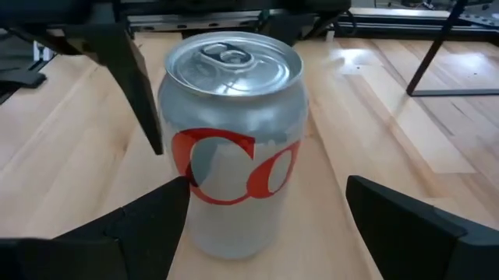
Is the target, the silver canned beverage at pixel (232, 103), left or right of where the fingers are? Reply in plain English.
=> To center on the silver canned beverage at pixel (232, 103), the arm must translate left.
